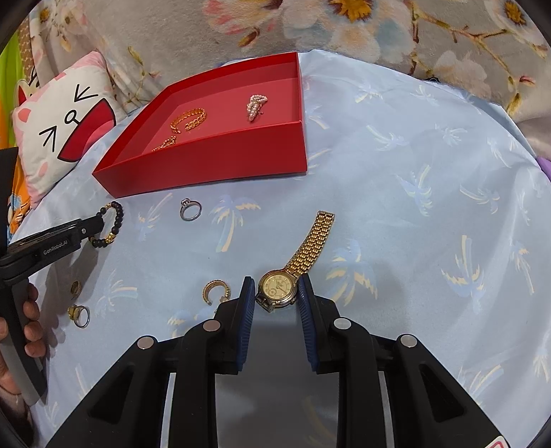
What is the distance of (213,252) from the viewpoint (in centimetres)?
15.1

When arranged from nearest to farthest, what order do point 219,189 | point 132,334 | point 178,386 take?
point 178,386, point 132,334, point 219,189

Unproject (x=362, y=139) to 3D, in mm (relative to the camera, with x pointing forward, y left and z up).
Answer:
(206, -90, 89)

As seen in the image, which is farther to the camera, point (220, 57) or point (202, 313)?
point (220, 57)

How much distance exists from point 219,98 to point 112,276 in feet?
1.009

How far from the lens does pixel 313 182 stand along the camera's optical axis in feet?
0.590

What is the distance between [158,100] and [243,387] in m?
0.408

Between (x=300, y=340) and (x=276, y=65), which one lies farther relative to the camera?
(x=276, y=65)

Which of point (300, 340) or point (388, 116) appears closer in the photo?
point (300, 340)

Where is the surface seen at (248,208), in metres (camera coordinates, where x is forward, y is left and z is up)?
(0.173, 0.021, 0.012)

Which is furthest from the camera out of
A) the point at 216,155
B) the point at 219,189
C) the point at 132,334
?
the point at 219,189

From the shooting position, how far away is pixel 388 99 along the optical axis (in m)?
0.228

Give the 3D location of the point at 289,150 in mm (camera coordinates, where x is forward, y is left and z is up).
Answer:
(162, -11, 56)

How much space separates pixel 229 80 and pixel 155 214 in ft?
0.891

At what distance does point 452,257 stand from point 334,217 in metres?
0.093

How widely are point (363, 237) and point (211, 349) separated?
0.115 m

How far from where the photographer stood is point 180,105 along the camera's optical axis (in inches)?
13.32

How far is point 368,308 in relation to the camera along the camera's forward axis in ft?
0.360

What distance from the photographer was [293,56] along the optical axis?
0.897ft

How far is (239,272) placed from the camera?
138 millimetres

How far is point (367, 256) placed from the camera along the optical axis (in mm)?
131

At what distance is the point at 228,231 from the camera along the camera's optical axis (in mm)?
161
